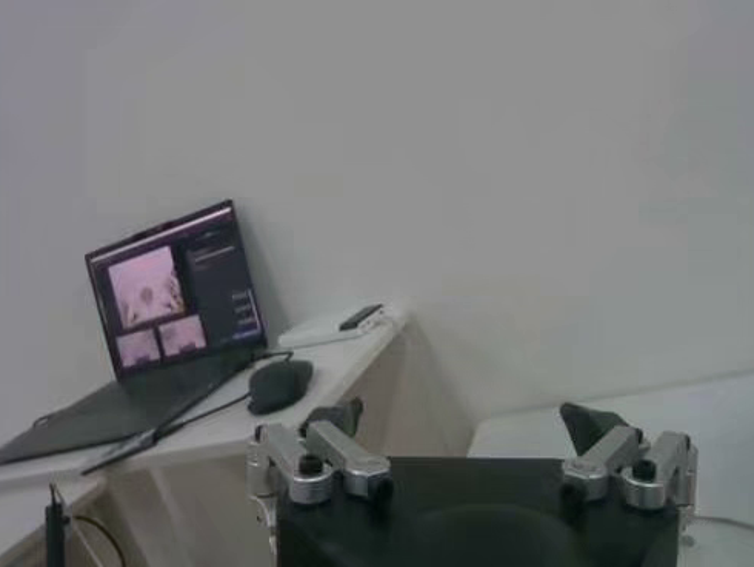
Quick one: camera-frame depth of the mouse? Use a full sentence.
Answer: In this image, the depth of the mouse is roughly 56.5 cm.
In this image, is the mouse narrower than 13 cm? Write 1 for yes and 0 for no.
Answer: 1
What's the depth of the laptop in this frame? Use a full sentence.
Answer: The z-distance from the camera to the laptop is 90.5 cm.
